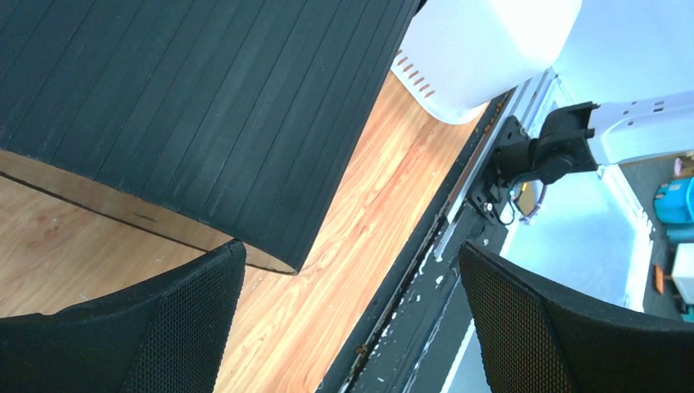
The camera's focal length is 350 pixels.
L/R offset from the jaws to the white plastic tub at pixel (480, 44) = right 0.14 metres
the white plastic tub axial distance ahead of gripper = 0.32 metres
